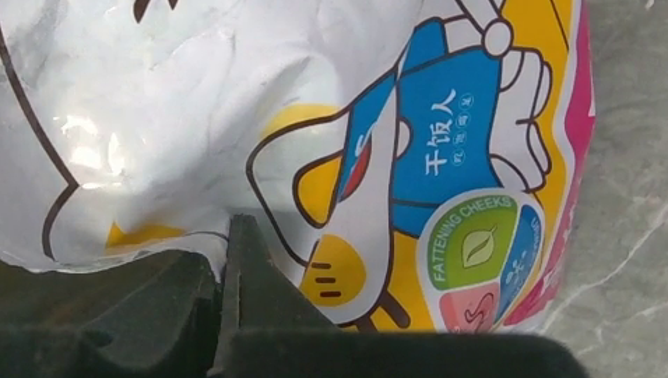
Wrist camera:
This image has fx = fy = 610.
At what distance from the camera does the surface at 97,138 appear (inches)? 4.4 in
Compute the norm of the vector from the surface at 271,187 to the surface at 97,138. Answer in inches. 1.6 in
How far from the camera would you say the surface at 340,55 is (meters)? 0.129 m
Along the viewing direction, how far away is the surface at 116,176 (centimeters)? 11.3 cm
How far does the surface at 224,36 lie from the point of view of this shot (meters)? 0.119 m
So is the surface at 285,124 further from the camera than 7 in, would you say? No
